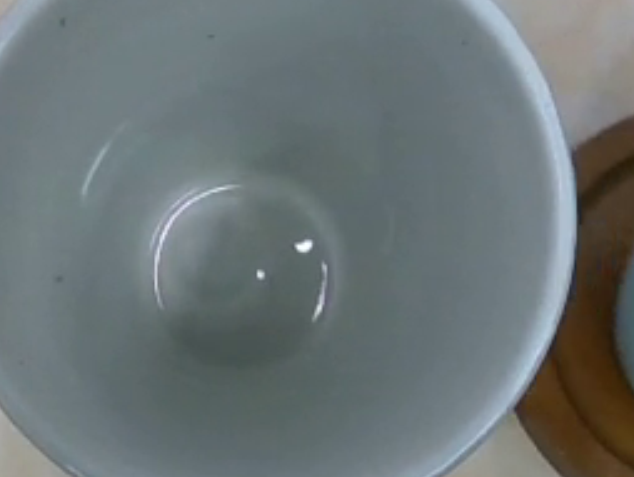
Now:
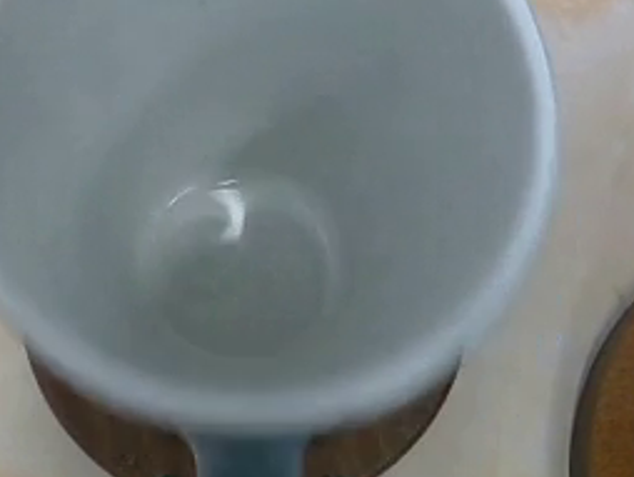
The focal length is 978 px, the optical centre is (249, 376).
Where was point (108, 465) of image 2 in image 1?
hidden
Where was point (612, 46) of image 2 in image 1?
out of view
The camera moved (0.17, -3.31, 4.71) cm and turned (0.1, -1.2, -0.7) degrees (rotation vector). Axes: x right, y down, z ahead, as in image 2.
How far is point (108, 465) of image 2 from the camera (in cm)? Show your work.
In image 1: hidden, so can't triangulate
Estimated depth ≈ 18.8 cm
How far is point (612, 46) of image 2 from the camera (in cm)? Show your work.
In image 1: out of view, so can't triangulate
Estimated depth ≈ 21.1 cm
